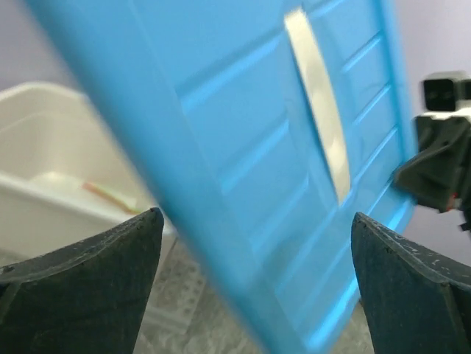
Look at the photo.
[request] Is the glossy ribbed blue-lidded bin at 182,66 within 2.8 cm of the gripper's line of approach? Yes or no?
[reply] No.
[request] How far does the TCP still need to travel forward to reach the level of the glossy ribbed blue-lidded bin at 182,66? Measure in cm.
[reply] 4.4
